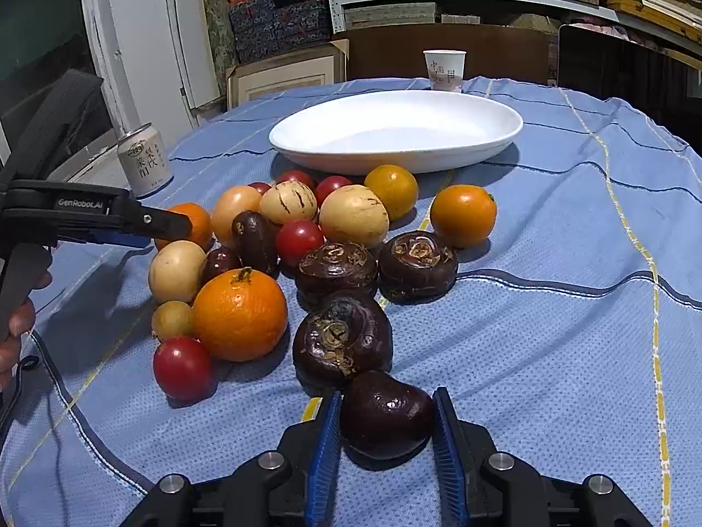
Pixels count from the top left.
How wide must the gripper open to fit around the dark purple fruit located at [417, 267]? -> ~4.0 cm.
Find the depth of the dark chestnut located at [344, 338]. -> ~13.7 cm.
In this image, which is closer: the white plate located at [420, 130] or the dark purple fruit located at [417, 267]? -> The dark purple fruit.
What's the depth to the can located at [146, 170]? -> ~32.1 cm.
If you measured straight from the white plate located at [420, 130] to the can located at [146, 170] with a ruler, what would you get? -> ~34.5 cm.
